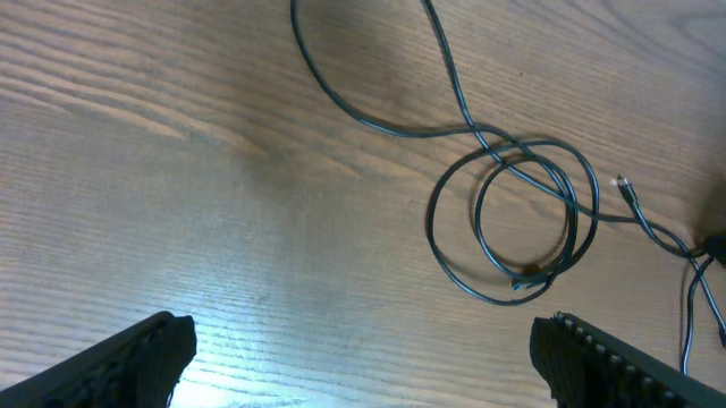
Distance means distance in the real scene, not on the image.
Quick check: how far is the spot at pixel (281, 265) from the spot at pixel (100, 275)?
123 mm.
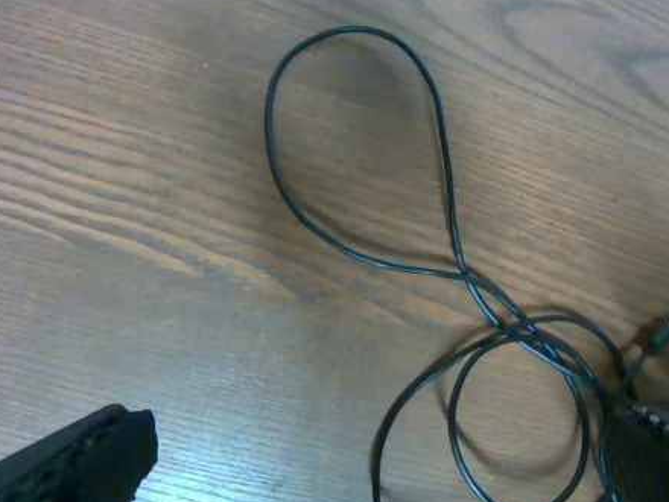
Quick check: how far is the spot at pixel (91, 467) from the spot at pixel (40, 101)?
305 mm.
